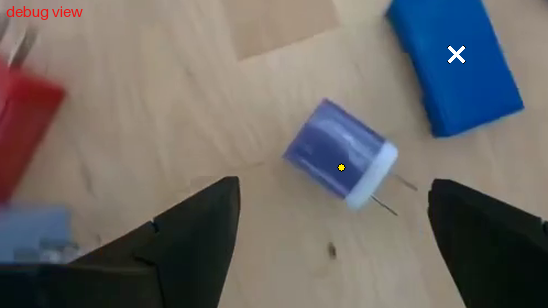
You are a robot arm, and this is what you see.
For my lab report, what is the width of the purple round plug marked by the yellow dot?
33 mm
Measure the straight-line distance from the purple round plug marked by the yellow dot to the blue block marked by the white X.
68 mm
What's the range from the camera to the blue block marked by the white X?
141 mm
